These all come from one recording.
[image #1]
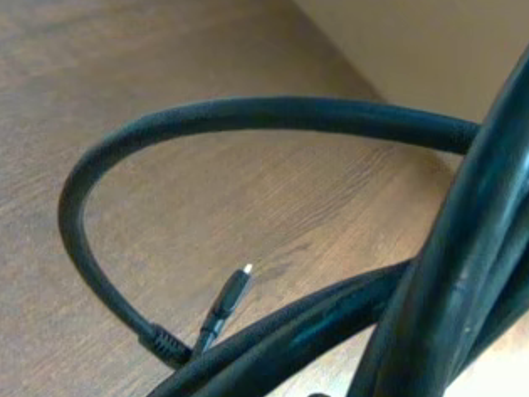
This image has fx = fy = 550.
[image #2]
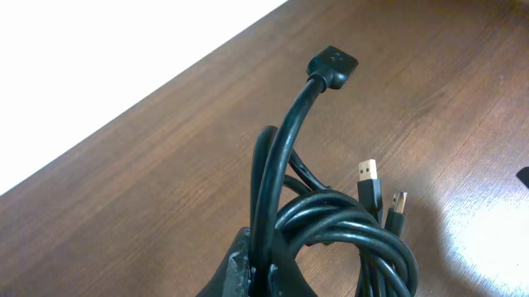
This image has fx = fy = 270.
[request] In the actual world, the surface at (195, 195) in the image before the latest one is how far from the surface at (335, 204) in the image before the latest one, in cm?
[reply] Around 18 cm.
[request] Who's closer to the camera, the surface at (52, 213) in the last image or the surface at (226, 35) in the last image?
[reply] The surface at (52, 213) in the last image.
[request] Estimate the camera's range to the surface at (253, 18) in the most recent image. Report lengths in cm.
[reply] Around 62 cm.
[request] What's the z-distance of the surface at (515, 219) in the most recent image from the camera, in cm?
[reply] Around 38 cm.
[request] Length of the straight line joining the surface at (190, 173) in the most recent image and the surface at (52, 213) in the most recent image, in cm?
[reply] Around 22 cm.
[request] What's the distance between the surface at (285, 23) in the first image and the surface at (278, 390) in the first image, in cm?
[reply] Around 55 cm.
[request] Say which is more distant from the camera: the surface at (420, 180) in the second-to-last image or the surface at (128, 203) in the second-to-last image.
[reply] The surface at (420, 180) in the second-to-last image.
